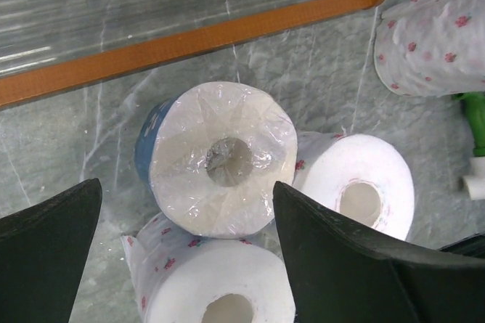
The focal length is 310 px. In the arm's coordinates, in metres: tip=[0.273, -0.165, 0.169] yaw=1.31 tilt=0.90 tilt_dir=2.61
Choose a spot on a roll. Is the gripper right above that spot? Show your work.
Roll: pixel (215, 144)
Going straight down, the gripper lands at: (162, 175)
Gap right in the image ≈ 0.036 m
Gap up in the image ≈ 0.020 m
Image right, in the arm's axes = (cos(yaw), sin(yaw)) = (cos(1.31), sin(1.31)) = (0.258, 0.966)
Image up, in the arm's axes = (-sin(yaw), cos(yaw)) = (-0.966, 0.258)
Move = gap right × image right + gap up × image up = 0.036 × (0.258, 0.966) + 0.020 × (-0.966, 0.258) = (-0.010, 0.040) m
Goal = tip + move = (0.273, -0.165) + (-0.010, 0.040) = (0.263, -0.125) m
Length of the move = √((-0.010)² + 0.040²) = 0.041 m
Lined up (within 0.02 m)? 0.041 ≥ 0.02, so no
